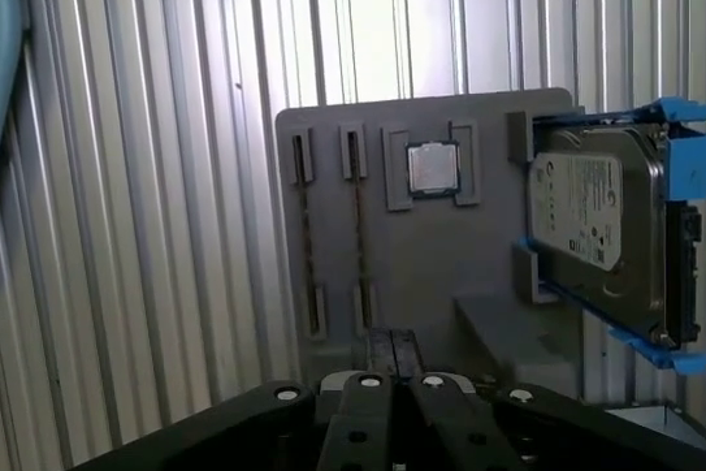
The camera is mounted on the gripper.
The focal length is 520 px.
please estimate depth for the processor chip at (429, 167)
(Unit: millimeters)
About 347mm.

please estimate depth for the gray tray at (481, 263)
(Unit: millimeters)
About 368mm.

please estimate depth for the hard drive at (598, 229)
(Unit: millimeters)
About 266mm.

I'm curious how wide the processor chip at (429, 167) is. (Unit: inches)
About 1.3in.

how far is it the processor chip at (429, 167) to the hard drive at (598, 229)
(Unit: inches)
About 4.6in.

